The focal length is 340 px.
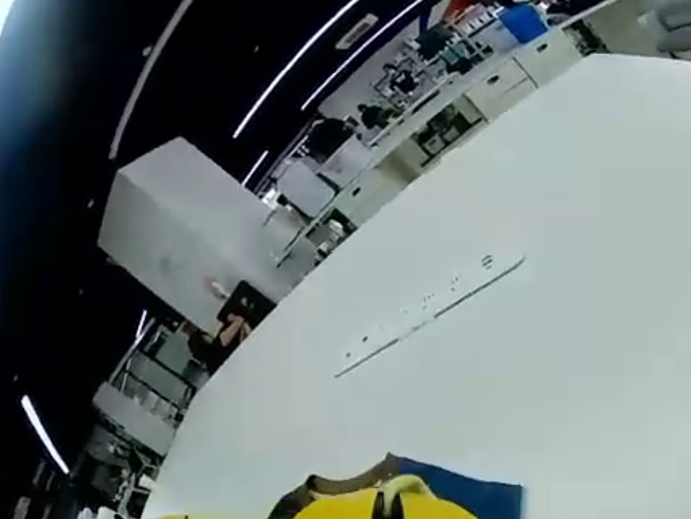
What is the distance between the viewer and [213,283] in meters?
2.694

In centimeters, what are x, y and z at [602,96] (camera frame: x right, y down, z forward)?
(40.4, -30.3, 40.9)

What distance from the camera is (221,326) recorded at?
286.9cm

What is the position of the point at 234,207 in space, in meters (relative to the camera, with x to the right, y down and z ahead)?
(-1.029, -0.515, 3.090)

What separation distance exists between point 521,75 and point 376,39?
4924 millimetres

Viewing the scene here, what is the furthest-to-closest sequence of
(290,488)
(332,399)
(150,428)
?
(150,428), (332,399), (290,488)

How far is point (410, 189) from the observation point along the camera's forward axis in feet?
2.913

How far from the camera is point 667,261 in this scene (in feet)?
0.538

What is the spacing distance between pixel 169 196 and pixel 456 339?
2.934 metres

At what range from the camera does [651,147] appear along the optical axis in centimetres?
24.7

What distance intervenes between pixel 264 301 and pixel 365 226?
1884 millimetres

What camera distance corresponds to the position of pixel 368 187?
223.6 cm

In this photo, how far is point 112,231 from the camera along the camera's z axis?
9.046ft

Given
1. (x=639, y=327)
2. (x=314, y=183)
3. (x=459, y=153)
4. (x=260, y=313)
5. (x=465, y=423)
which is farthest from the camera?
(x=260, y=313)

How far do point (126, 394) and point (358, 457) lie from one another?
19.961 feet

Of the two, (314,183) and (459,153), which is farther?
(314,183)

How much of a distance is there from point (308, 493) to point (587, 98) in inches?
28.48

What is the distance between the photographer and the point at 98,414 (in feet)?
13.754

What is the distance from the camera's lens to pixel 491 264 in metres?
0.348

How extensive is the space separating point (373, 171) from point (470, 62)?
3.786 m

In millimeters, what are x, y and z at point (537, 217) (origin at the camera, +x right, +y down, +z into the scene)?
(210, -56, 341)

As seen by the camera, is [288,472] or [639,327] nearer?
[639,327]

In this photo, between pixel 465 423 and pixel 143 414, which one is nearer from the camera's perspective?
pixel 465 423
